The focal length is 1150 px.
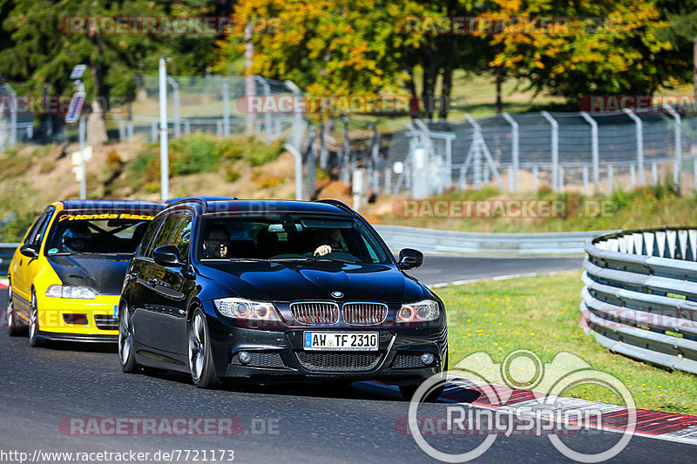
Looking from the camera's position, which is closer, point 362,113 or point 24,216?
point 24,216

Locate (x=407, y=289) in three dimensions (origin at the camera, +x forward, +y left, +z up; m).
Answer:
(9.08, -0.46, -0.45)

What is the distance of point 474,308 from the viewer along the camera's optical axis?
16938 mm

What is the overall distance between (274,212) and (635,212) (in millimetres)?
28774

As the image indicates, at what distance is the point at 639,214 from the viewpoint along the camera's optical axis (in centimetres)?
3681

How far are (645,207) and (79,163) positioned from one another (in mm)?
20229

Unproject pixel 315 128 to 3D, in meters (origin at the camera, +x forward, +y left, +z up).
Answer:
(49.12, 1.39, 4.42)

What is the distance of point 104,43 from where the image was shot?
6100cm

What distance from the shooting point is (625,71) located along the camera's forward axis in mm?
45625

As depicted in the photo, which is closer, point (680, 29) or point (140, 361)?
point (140, 361)

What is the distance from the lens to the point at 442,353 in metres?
9.09

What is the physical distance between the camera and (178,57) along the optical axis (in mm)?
65438

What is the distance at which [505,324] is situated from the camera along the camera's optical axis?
48.9 ft

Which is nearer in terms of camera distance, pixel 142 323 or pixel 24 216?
pixel 142 323

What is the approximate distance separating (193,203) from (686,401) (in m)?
4.57

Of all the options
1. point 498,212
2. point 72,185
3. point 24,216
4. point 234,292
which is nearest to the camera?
point 234,292

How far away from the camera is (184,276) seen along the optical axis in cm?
952

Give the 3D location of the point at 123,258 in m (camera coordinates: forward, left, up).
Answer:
(12.88, 2.52, -0.30)

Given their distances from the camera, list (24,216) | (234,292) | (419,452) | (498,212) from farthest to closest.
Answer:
1. (498,212)
2. (24,216)
3. (234,292)
4. (419,452)

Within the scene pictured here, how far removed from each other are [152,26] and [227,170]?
11.9 m

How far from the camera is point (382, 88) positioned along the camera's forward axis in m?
44.8

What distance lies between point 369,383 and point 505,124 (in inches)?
1221

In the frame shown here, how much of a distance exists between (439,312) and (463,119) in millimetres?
32818
